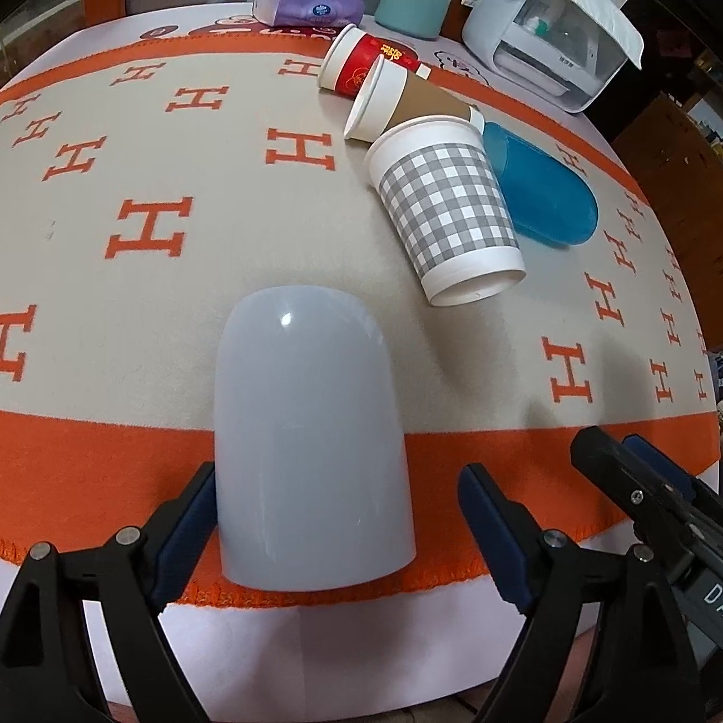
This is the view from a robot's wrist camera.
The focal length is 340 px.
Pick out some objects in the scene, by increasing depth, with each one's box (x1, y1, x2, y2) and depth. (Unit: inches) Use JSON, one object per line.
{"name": "white plastic cup", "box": [214, 286, 415, 591], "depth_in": 3.8}
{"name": "checkered paper cup", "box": [365, 116, 526, 306], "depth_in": 5.1}
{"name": "white plastic cup", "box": [344, 56, 485, 142], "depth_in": 6.0}
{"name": "brown paper cup", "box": [387, 72, 472, 129], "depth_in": 6.1}
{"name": "blue plastic cup", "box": [483, 122, 598, 246], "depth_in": 7.0}

